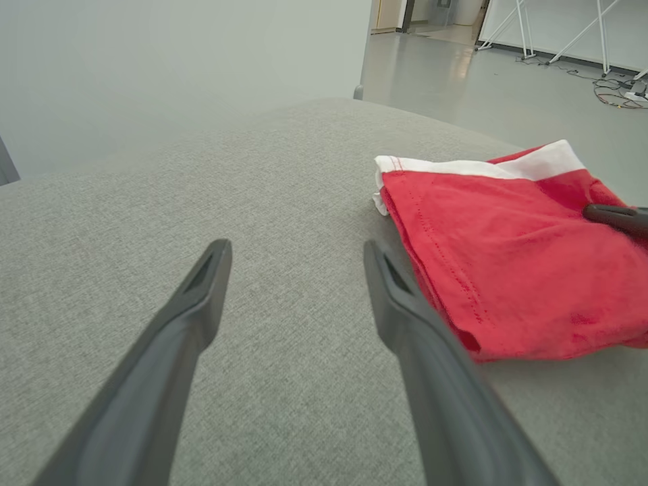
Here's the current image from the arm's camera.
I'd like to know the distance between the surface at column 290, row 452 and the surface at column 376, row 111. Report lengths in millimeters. 464 mm
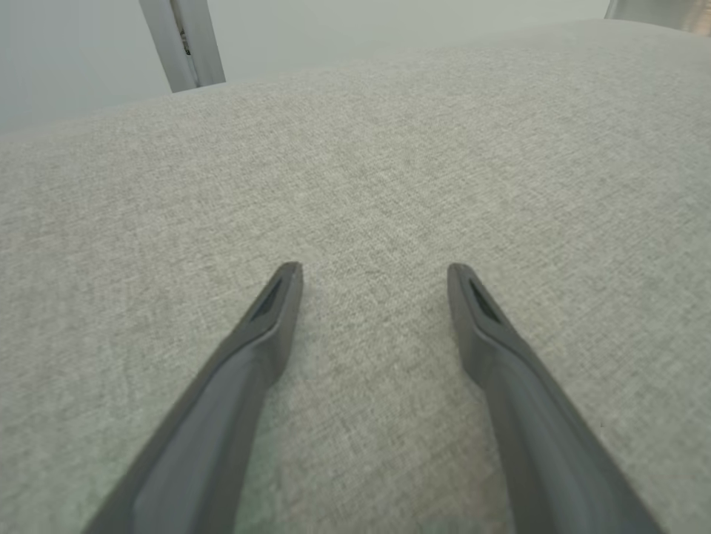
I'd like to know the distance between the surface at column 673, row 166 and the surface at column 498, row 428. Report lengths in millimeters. 157 mm
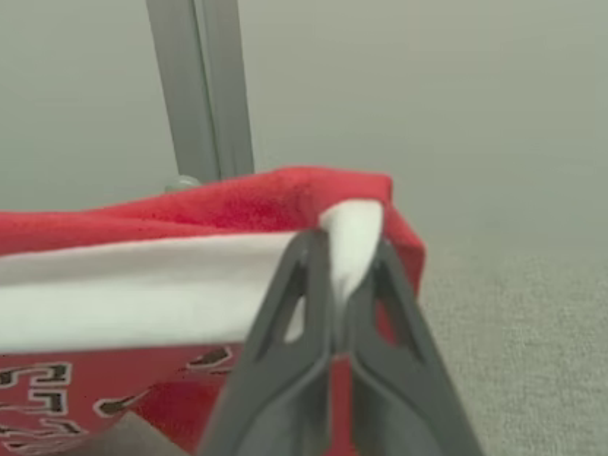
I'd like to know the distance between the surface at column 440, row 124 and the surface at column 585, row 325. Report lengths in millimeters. 338 mm
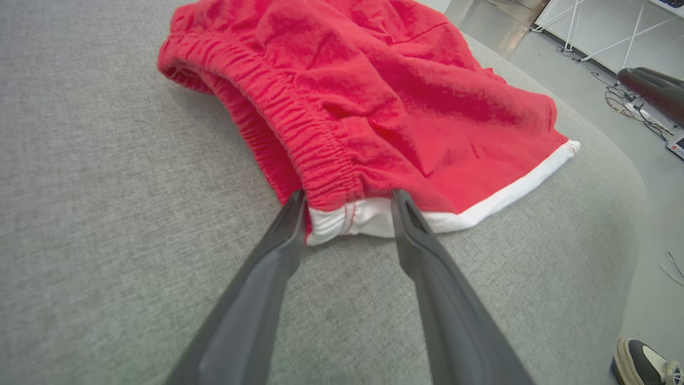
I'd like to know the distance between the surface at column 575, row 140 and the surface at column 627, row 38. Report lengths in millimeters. 3789 mm
